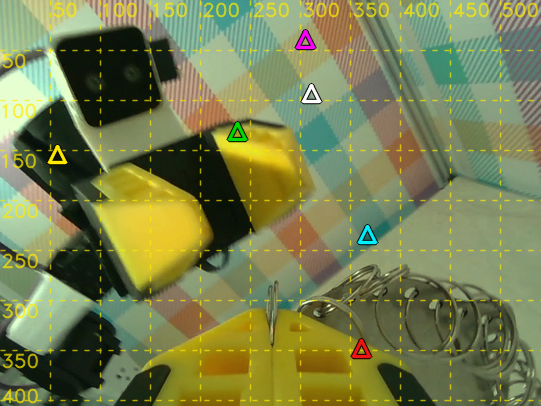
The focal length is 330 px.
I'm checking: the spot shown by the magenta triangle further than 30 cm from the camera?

yes

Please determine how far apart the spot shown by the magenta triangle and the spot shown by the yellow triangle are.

roughly 62.8 cm

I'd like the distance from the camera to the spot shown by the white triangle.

About 74.9 cm.

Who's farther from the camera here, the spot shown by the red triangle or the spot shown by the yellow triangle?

I think the spot shown by the yellow triangle.

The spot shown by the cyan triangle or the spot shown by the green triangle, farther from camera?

It's the spot shown by the cyan triangle.

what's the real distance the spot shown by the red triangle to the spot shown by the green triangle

Estimated: 13.0 cm.

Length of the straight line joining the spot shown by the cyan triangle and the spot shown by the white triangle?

Best guess: 40.7 cm.

